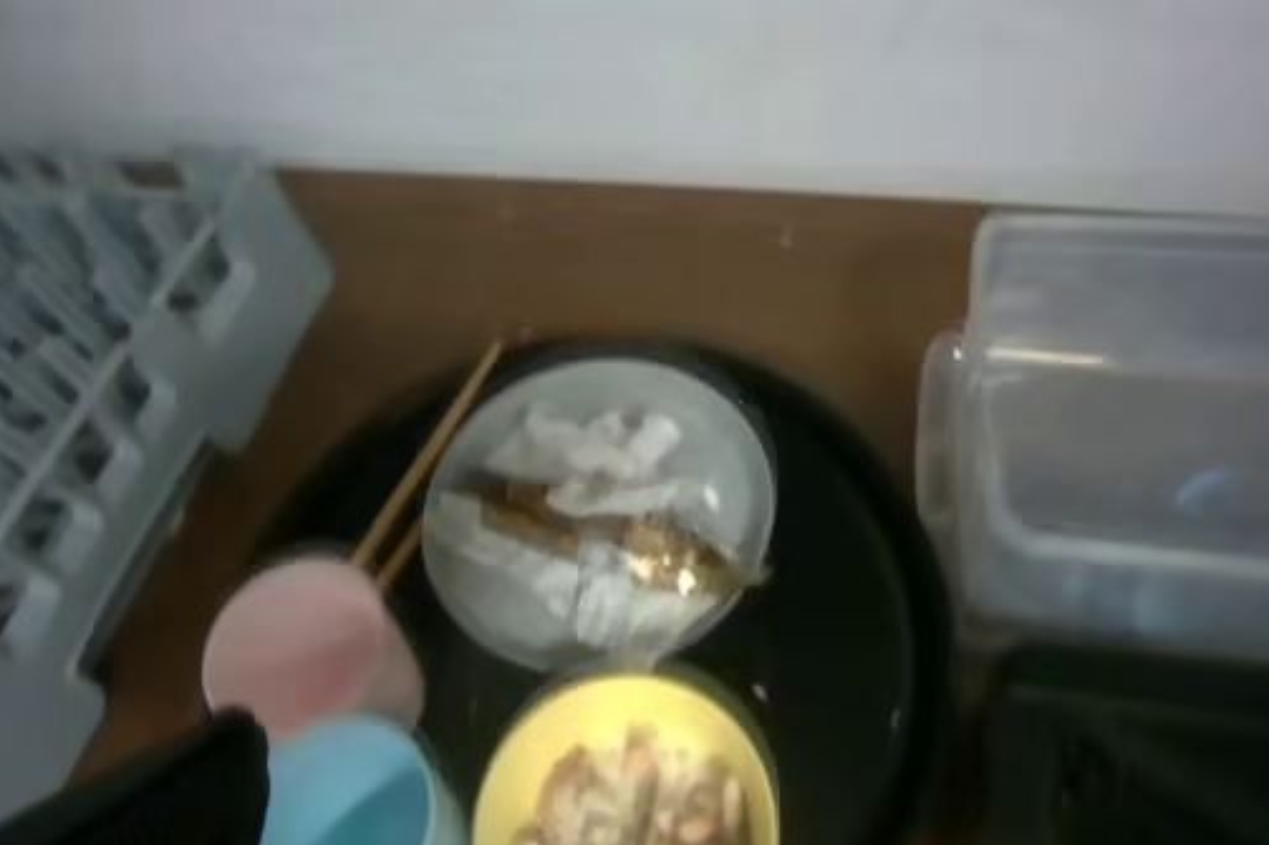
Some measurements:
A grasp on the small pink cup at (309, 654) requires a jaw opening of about 0.083 m.
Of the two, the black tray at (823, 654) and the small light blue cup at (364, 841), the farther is the black tray.
